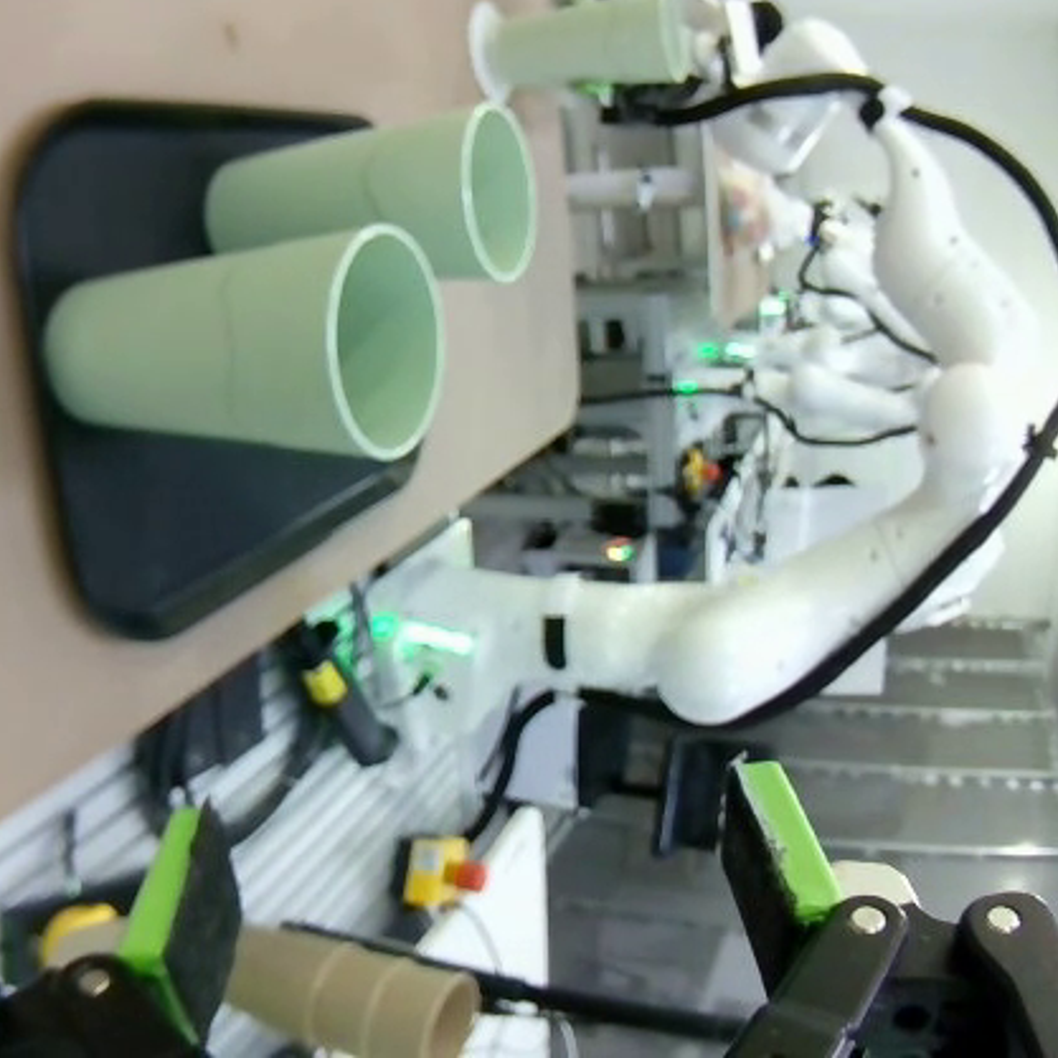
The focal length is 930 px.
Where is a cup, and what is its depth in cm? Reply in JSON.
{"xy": [298, 346], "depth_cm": 30.8}
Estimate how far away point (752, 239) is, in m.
1.985
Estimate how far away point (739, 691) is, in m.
0.785
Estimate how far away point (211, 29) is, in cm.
46.6
